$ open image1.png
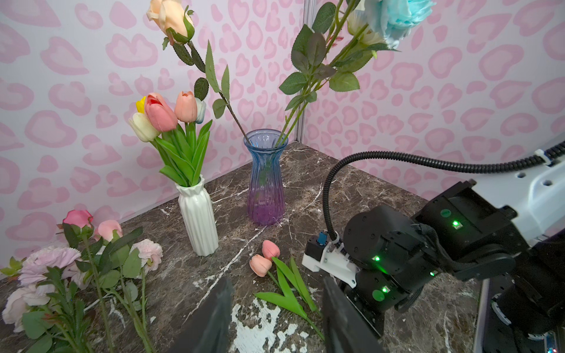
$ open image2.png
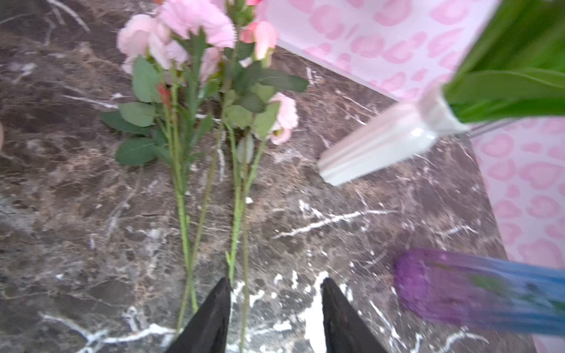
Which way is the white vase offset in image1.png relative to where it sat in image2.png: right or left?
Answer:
left
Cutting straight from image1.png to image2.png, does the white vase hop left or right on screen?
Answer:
right
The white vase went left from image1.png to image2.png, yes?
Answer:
no
